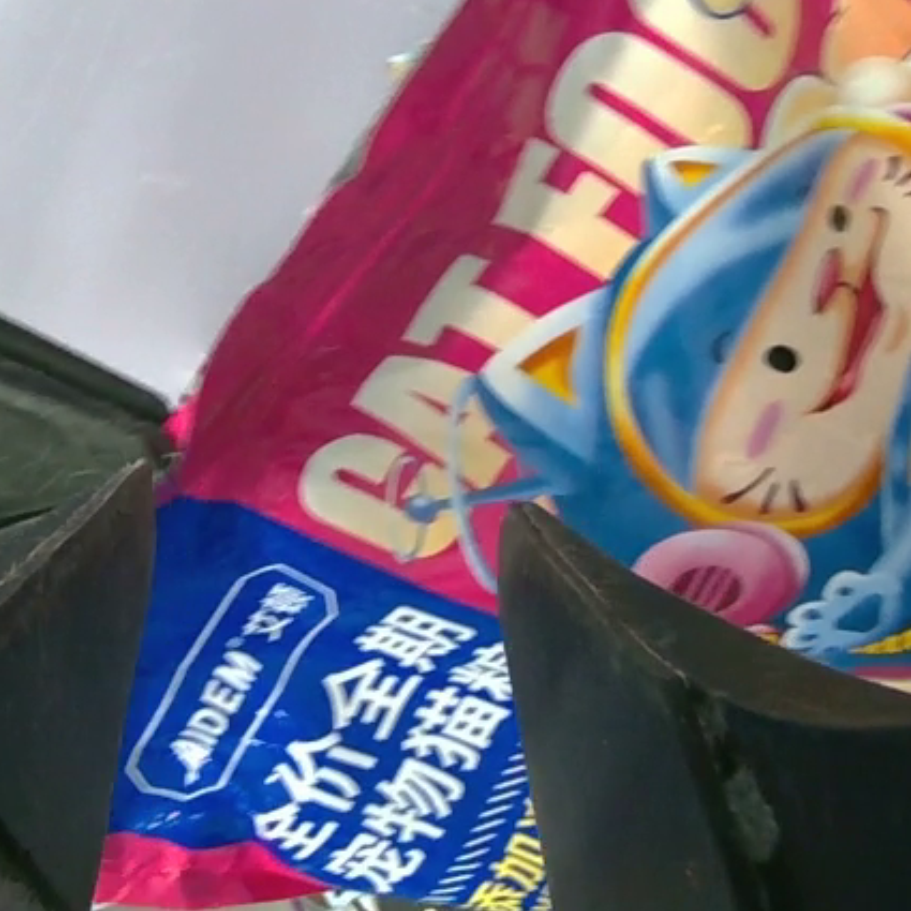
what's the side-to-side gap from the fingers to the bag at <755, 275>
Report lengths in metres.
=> I'd say 0.08 metres right.
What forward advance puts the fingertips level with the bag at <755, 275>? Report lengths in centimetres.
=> 4 centimetres or so.
